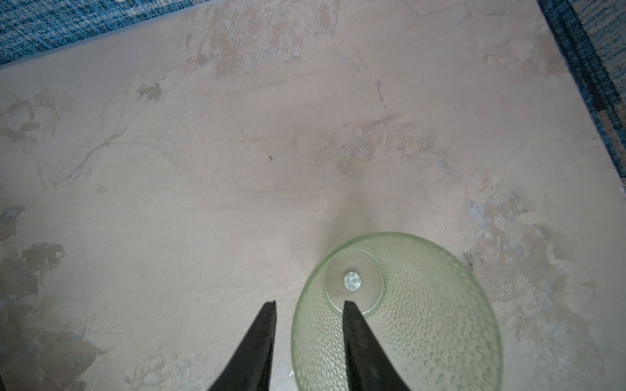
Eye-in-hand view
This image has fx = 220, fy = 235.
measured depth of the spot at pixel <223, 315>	18 cm
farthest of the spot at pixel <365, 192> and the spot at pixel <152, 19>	the spot at pixel <152, 19>
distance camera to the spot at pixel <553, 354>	17 cm
